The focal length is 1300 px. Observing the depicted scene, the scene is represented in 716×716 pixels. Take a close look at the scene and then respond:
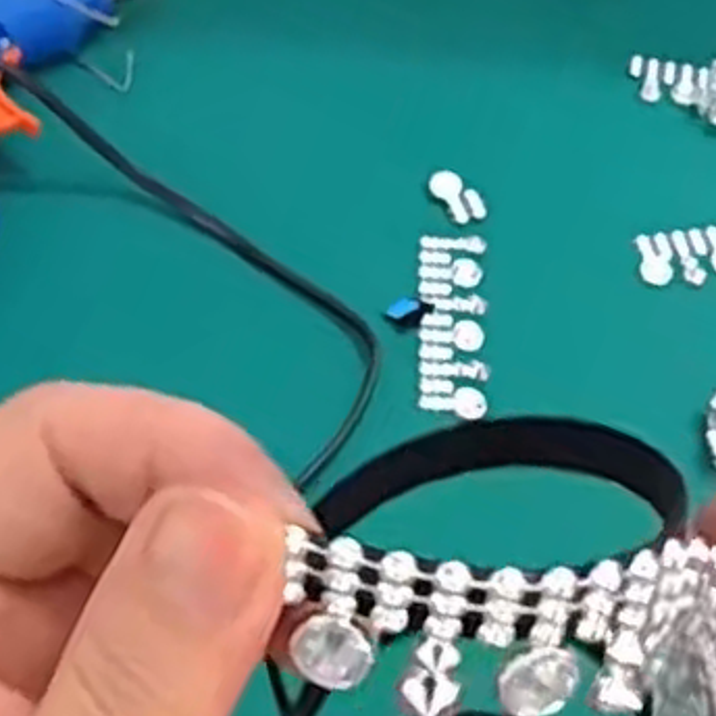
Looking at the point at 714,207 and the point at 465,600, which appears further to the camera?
the point at 714,207

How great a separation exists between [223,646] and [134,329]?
1.014 ft

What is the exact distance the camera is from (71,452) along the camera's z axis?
6.14 inches

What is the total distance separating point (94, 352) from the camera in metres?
0.438

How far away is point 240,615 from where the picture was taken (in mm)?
142

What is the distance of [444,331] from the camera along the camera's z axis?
398 mm

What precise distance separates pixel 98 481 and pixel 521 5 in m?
0.362

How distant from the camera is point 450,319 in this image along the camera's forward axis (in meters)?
0.400

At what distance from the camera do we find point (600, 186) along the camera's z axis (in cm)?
43.6

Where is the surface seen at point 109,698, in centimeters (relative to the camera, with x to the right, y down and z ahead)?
(-2.7, 3.8, 14.1)

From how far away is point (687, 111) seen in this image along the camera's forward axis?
17.91 inches

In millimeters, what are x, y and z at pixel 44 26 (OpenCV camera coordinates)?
(-106, -113, 436)

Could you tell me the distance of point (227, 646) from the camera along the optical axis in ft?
0.466

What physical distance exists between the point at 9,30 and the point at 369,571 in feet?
1.100

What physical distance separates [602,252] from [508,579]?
29.1 centimetres

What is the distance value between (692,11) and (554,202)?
10.5 cm

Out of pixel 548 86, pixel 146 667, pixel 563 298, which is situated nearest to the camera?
pixel 146 667

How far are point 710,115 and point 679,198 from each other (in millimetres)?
36

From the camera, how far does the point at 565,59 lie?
465mm

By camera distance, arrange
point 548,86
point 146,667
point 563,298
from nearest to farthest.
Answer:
point 146,667
point 563,298
point 548,86

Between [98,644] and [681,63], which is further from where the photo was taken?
[681,63]

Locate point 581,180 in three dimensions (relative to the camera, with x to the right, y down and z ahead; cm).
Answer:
(7.4, -5.9, 43.7)
